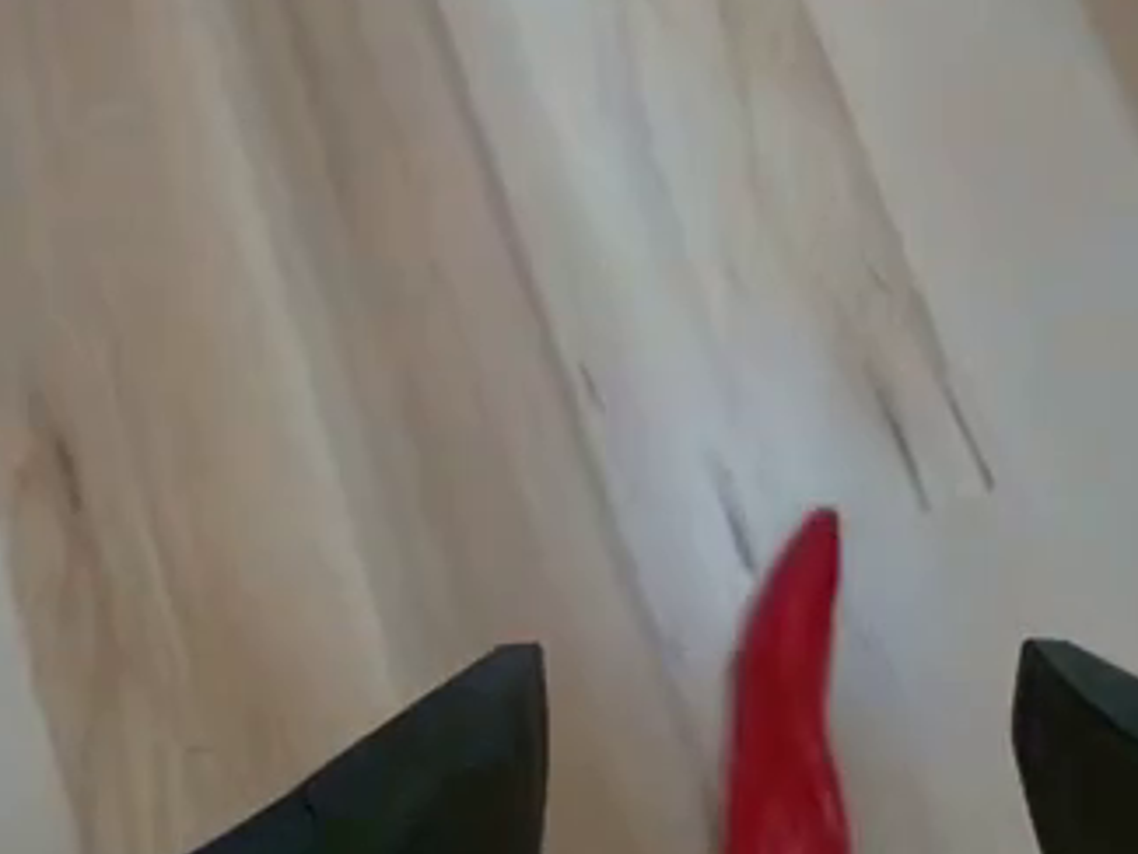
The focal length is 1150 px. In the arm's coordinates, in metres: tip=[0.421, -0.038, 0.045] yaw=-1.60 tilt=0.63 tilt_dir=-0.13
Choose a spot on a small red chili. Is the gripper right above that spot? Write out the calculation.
Small red chili: at (782, 792)
Where the gripper would land: (730, 729)
Gap right in the image ≈ 0.006 m
Gap up in the image ≈ -0.008 m
Image right, in the arm's axes = (cos(yaw), sin(yaw)) = (cos(-1.60), sin(-1.60)) = (-0.029, -1.000)
Image up, in the arm's axes = (-sin(yaw), cos(yaw)) = (1.000, -0.029)
Move = gap right × image right + gap up × image up = 0.006 × (-0.029, -1.000) + (-0.008) × (1.000, -0.029) = (-0.008, -0.006) m
Goal = tip + move = (0.421, -0.038) + (-0.008, -0.006) = (0.413, -0.044) m
Distance to move = √((-0.008)² + (-0.006)²) = 0.010 m
Lined up (within 0.02 m)? 0.010 < 0.02, so yes
